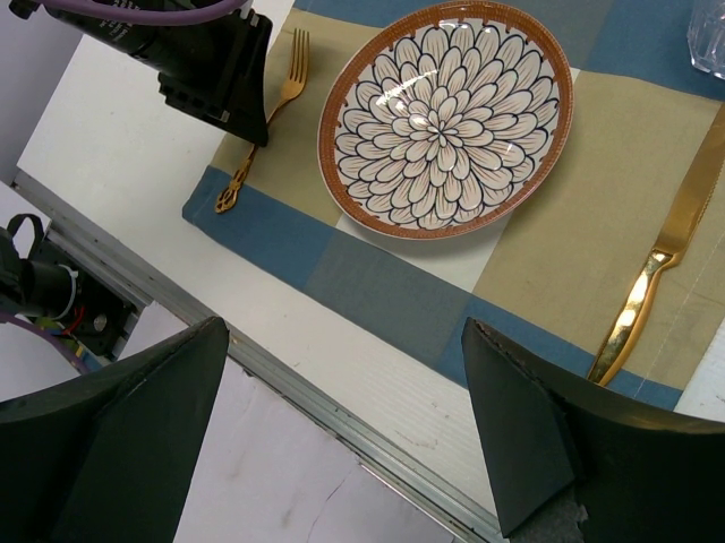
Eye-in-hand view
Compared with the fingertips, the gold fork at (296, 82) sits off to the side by 65mm left.
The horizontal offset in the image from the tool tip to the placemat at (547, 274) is 140mm right.
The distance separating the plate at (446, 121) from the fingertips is 281mm.
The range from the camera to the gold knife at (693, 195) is 296mm.
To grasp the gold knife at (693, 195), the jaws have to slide right.
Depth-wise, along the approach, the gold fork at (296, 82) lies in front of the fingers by 365mm.
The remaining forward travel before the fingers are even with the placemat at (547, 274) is 126mm.
